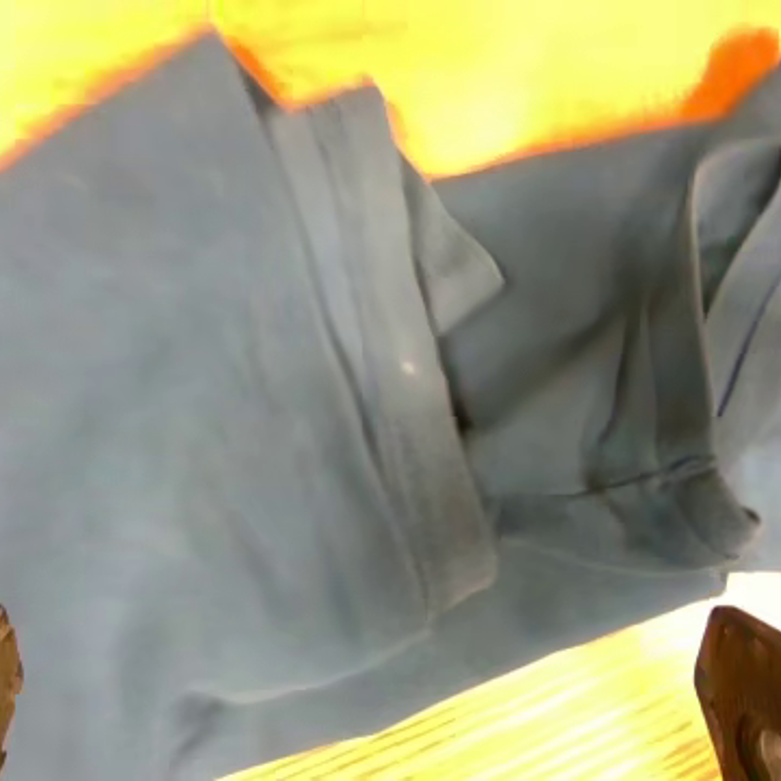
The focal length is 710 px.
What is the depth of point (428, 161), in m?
0.253
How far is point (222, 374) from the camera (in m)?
0.234
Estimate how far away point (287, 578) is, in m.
0.243
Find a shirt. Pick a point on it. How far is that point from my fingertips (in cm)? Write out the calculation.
Where the fingertips would meet: at (356, 641), depth ≈ 9.5 cm
Shirt: at (213, 458), depth ≈ 23.6 cm
Ahead = object depth - fingertip depth = 23.6 - 9.5 = 14.1 cm
Right of the fingertips ≈ -4.9 cm
Down from the fingertips ≈ -1.1 cm
Distance = √(ahead² + right² + down²) = √(14.1² + (-4.9)² + (-1.1)²) = 15.0 cm
